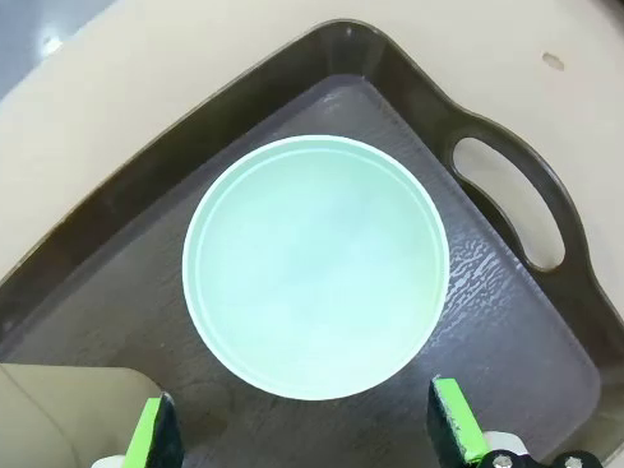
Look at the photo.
Is the spot at (421, 336) or is the tan cup at (18, 424) the farther one from the camera?
spot at (421, 336)
Tell me how far into the scene the spot at (522, 464) sits, measured from the camera. Give it in centimeters. Leave out the unit.
9.1
Looking at this photo, what's the depth of the spot at (58, 97) (centimeters)? Leave out the unit.
29.7
Estimate the extra distance from the camera to the spot at (489, 151) compared with the spot at (387, 364). Give it in centimeters. Leave out the unit.
7.0
Distance between the tan cup at (18, 424) and the spot at (522, 464) please
Give it in centimeters. Leave out the unit.
14.0
Say how far the spot at (421, 336) is from the spot at (489, 151). Give it in centimeters. Leave out the unit.
12.8
How far back from the lens is the spot at (253, 193) (centimeters)? Leave out the unit.
21.5
